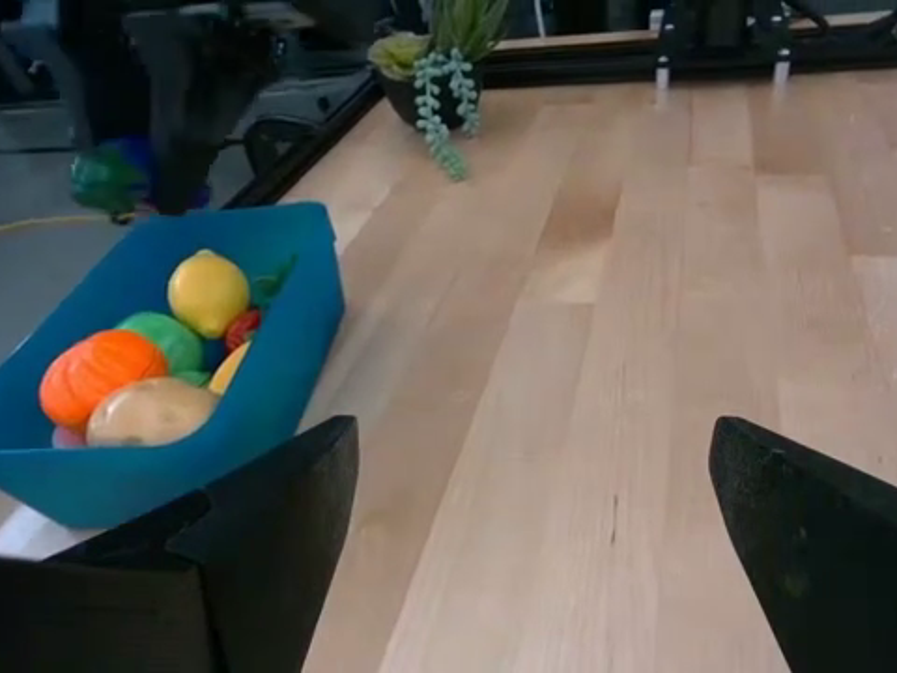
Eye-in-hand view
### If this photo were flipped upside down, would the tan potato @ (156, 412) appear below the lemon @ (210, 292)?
no

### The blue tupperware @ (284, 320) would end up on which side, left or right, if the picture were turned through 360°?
left

